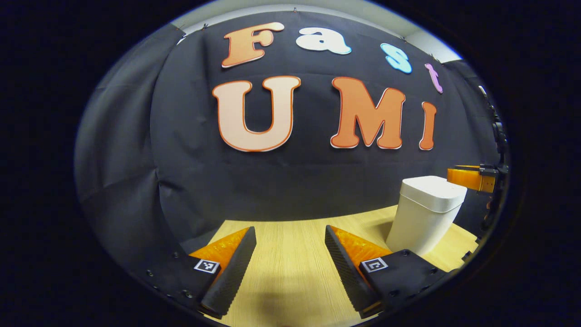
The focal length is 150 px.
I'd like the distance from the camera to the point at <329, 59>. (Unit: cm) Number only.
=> 37.1
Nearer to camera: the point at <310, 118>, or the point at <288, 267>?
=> point at <288, 267>
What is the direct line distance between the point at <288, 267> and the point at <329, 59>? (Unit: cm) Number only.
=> 78.2
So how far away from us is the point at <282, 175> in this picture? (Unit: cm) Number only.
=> 50.2
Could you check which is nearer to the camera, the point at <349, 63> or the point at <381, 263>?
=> point at <381, 263>
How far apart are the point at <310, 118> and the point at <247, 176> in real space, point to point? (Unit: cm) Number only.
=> 31.4
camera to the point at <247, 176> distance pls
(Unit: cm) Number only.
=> 50.2
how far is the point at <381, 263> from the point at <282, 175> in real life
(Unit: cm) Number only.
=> 45.2
